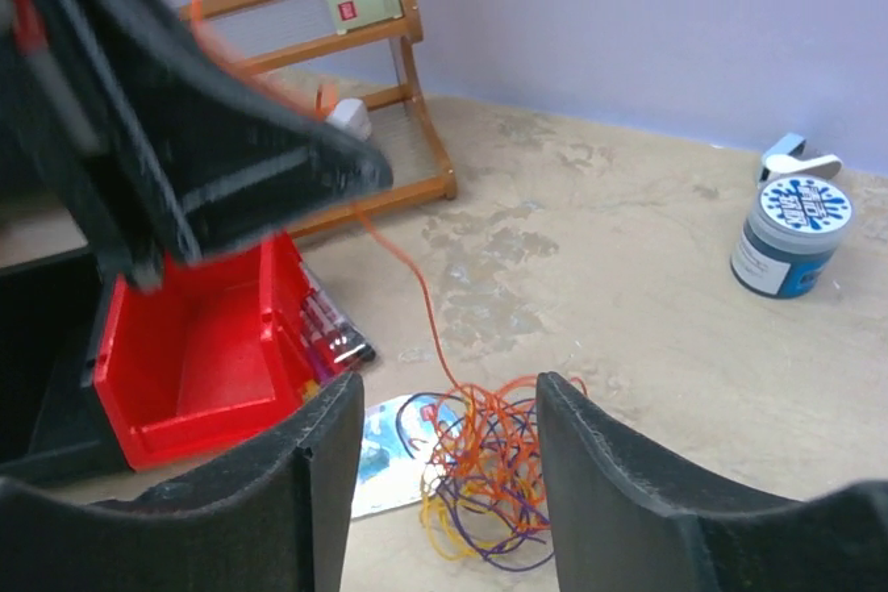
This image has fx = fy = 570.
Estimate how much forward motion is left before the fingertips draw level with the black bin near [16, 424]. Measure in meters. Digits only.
0.128
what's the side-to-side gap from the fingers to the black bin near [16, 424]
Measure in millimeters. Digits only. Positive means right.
-332
